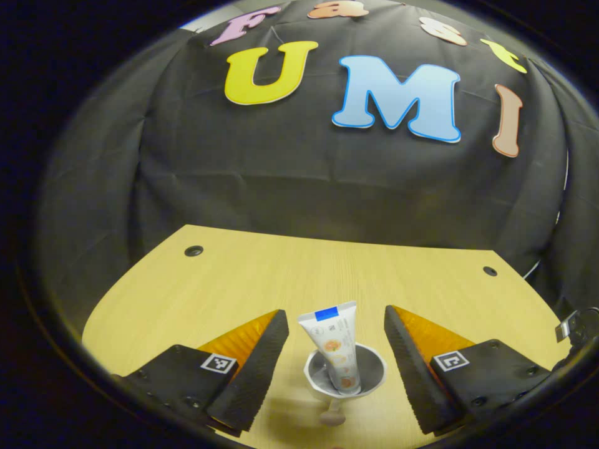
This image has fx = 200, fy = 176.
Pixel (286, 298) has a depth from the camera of 34.8 centimeters.
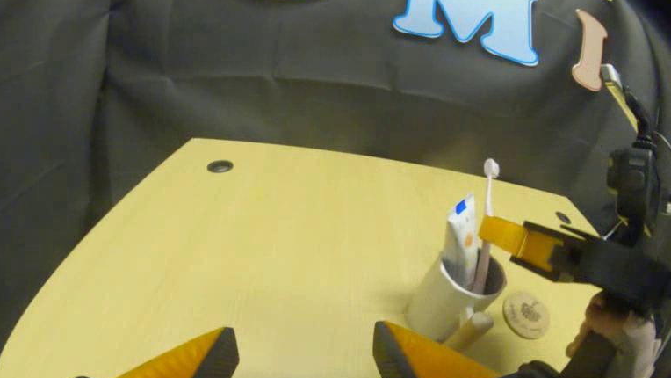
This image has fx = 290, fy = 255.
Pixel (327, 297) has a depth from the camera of 30.4 centimeters.
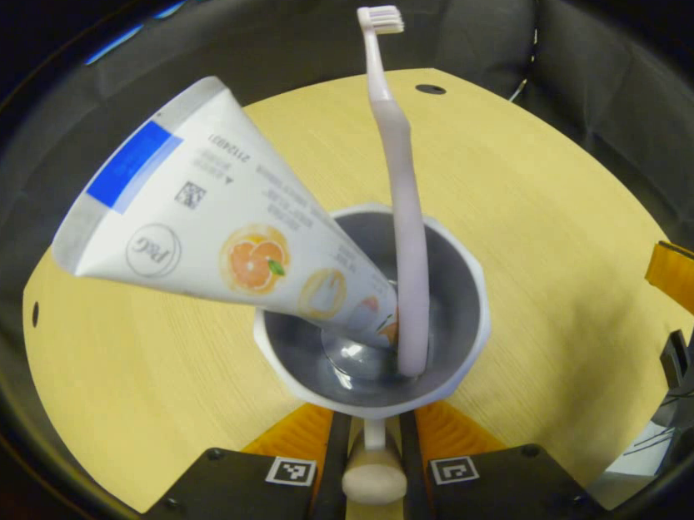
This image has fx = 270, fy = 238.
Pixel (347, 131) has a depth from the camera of 33.3 centimeters.
